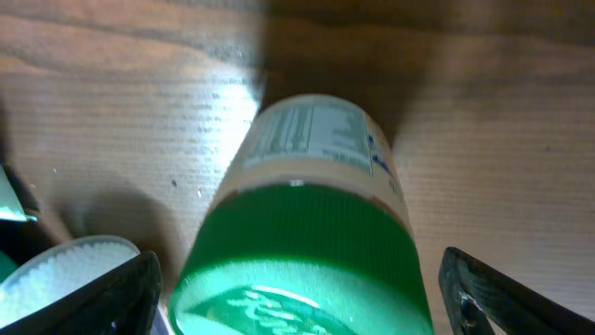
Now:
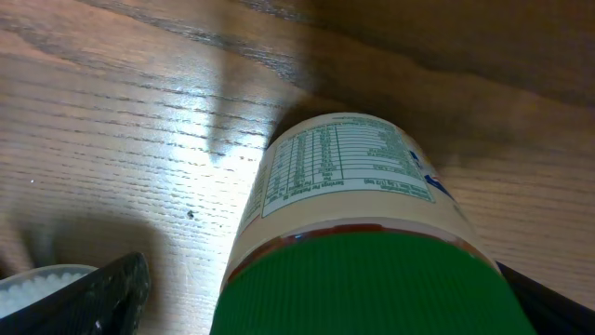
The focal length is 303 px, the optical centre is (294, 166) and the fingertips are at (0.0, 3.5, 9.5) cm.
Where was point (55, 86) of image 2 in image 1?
[50, 92]
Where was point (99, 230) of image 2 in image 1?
[111, 204]
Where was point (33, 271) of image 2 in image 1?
[72, 242]
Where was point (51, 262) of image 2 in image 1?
[84, 233]
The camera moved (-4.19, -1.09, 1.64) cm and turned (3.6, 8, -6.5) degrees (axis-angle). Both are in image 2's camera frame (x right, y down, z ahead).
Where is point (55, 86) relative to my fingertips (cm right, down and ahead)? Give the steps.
Match in image 1: (50, 92)
Lens distortion: small
Corrected for the turn = (50, 92) rotated by (-3.6, -8, 6.5) degrees = (-13, 71)
Shift in x = -13 - 55 = -68 px
Pixels from centre = -13 - 294 = -307 px
Depth = (focal length × move right - pixels from centre × move ahead) / shift = (303 × (-4.19) - (-307) × 1.64) / (-68) = (-1269.57 - (-503.48)) / (-68) = -766.09 / (-68) = 11.3 cm
Right of the camera ≈ -9.1 cm
Down from the camera ≈ -3.0 cm
From the fingertips = (right, down, depth) - fingertips = (-9.1, -3.0, 11.3) - (0.0, 3.5, 9.5) = (-9.1, -6.5, 1.8) cm
Between the fingers? no
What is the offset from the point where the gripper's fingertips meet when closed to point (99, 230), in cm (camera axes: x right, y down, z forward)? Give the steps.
Match in image 1: (111, 204)
Lens distortion: small
Corrected for the turn = (111, 204) rotated by (-3.6, -8, 6.5) degrees = (41, 203)
Shift in x = 41 - 99 = -58 px
Pixels from centre = 41 - 294 = -253 px
Depth = (focal length × move right - pixels from centre × move ahead) / shift = (303 × (-4.19) - (-253) × 1.64) / (-58) = (-1269.57 - (-414.92)) / (-58) = -854.65 / (-58) = 14.7 cm
Right of the camera = (x - centre x) × depth / focal length = (99 - 294) × 14.7 / 303 = -9.5 cm
Down from the camera = (y - centre y) × depth / focal length = (230 - 166) × 14.7 / 303 = 3.1 cm
From the fingertips = (right, down, depth) - fingertips = (-9.5, 3.1, 14.7) - (0.0, 3.5, 9.5) = (-9.5, -0.4, 5.2) cm
Between the fingers? no
